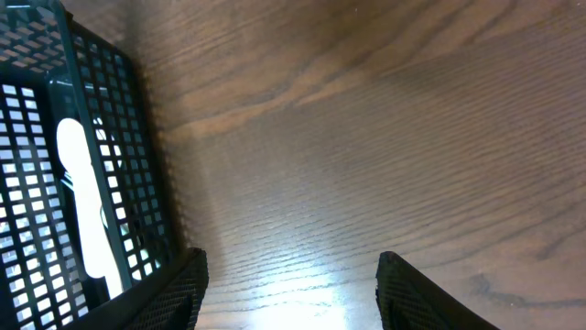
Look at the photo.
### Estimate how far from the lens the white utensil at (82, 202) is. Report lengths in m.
0.289 m

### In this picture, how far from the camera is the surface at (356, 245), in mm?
259 mm

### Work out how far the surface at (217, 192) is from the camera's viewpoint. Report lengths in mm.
281 mm

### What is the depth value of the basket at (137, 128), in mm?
268 mm

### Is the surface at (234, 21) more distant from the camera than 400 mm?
no

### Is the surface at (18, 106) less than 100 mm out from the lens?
no

